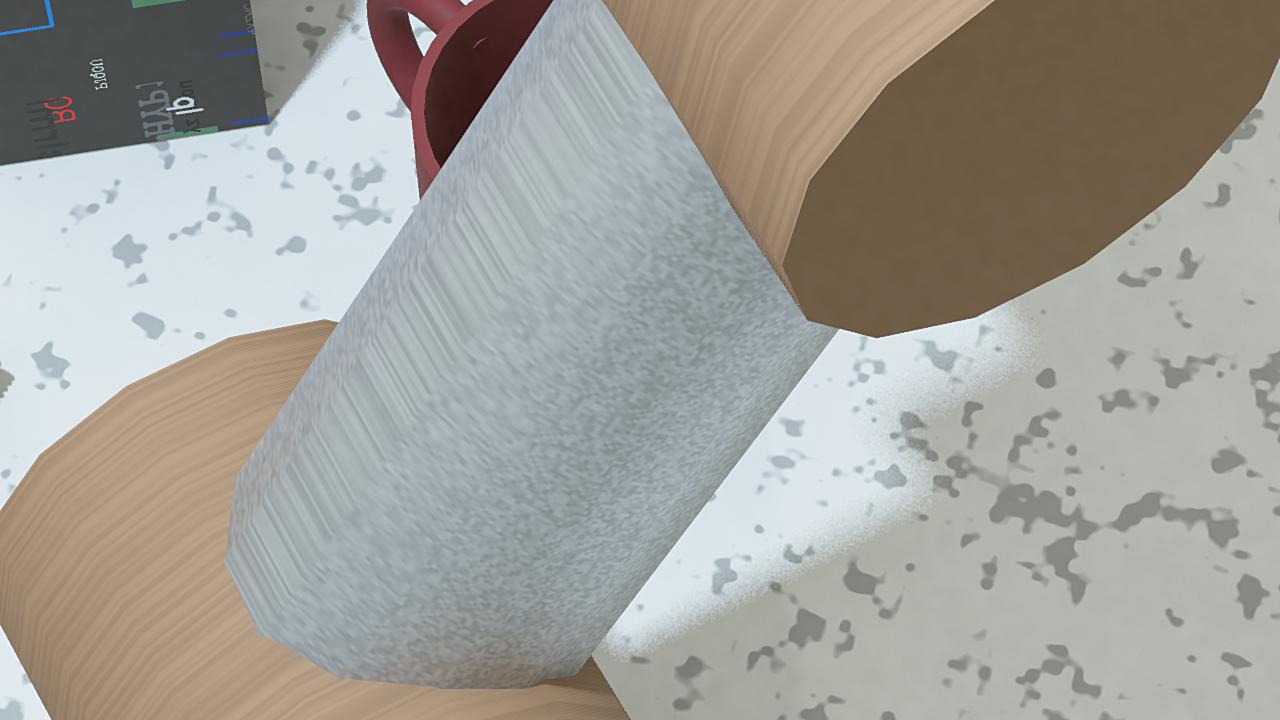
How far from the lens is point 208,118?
1117mm

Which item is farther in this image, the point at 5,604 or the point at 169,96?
the point at 169,96

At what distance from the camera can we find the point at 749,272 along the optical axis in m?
0.769

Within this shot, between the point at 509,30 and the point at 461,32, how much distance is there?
1.8 cm

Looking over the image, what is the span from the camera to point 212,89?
1107 millimetres

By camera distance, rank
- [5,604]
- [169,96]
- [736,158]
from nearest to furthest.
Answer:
[736,158] → [5,604] → [169,96]

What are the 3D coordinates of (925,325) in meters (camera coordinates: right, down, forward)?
(0.048, -0.006, 0.773)

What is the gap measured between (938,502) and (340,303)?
152 millimetres

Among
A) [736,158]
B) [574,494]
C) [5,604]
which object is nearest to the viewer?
[736,158]

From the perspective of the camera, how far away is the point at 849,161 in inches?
28.12

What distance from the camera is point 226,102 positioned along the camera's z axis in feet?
3.651

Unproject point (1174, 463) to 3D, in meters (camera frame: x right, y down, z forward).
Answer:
(0.126, 0.024, 1.072)

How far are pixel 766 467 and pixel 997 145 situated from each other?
34.5 centimetres

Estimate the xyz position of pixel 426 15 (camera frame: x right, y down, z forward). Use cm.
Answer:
(-4.9, -7.9, 105.3)

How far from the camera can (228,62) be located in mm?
1099

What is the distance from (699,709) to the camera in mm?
1041

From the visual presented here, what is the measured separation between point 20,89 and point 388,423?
0.311m

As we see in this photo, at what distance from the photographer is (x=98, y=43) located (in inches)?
42.62

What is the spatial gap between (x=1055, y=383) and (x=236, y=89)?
211 millimetres

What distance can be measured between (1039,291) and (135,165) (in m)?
0.223

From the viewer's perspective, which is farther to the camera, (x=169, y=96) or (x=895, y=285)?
(x=169, y=96)

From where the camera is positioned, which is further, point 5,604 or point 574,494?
point 5,604

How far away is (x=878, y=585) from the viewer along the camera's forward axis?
1.057 m
